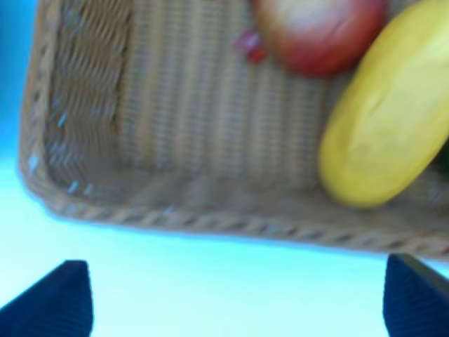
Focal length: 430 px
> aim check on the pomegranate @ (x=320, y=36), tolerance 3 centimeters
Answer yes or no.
no
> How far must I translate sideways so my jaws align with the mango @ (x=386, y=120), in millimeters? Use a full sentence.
The horizontal offset in the image from the tool tip to the mango @ (x=386, y=120) is 84 millimeters to the right.
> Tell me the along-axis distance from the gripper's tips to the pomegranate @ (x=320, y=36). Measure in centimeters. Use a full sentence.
The approach depth from the fingertips to the pomegranate @ (x=320, y=36) is about 15.2 centimeters.
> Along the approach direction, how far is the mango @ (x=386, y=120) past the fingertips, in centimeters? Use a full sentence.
The approach-axis offset between the TCP and the mango @ (x=386, y=120) is 11.3 centimeters.
